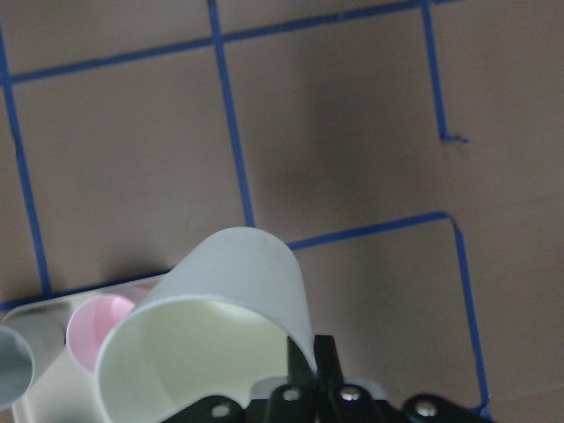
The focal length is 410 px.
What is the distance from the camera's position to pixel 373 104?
47.5 centimetres

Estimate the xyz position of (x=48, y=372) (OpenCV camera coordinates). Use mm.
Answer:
(-270, 183, 461)

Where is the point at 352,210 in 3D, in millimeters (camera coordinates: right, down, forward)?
(78, -1, 476)

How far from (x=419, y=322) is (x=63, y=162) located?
45.4cm

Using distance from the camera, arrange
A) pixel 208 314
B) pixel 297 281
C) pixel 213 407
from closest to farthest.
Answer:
pixel 213 407
pixel 297 281
pixel 208 314

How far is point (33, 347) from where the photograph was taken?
397 millimetres

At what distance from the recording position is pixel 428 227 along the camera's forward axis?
483 millimetres

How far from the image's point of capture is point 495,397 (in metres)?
0.49

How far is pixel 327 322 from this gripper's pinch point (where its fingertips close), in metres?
0.33

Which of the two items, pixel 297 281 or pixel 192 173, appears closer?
pixel 297 281

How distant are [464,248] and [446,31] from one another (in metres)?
0.26

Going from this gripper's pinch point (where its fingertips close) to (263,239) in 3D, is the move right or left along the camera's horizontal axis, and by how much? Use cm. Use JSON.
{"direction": "left", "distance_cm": 2.2}

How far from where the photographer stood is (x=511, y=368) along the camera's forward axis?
19.34 inches

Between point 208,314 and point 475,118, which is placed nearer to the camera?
point 208,314

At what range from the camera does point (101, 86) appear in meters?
0.46

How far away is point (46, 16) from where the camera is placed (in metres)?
0.46

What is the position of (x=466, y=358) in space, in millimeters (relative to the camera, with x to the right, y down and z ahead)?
(217, 177, 488)

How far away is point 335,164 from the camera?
1.557 feet

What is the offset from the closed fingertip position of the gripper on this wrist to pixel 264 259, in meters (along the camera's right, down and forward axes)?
(-0.020, -0.039, 0.002)

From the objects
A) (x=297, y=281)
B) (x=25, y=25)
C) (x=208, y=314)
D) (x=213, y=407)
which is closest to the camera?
(x=213, y=407)

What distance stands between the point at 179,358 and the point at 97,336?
1.059 feet

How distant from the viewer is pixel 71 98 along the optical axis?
1.510 feet

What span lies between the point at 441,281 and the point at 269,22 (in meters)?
0.36

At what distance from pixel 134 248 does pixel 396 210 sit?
1.008 ft

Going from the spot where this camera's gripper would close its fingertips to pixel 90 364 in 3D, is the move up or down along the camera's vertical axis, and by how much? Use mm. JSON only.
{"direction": "down", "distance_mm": 105}

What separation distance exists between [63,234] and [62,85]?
0.553 feet
